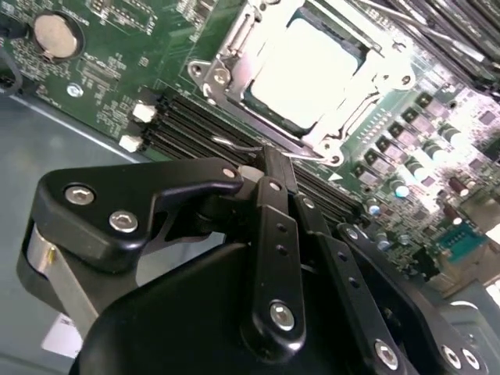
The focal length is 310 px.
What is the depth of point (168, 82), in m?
0.166
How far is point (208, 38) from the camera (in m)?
0.154
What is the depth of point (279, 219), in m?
0.095
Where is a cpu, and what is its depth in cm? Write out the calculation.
Location: (305, 66)
Endpoints: (279, 114), (331, 39)
Size in the image = sqrt((331 - 279)^2 + (114 - 39)^2) = 91 px
True size: about 4.3 cm
Depth = focal length * true size / size in the image = 310 * 4.3 / 91 = 14.6 cm
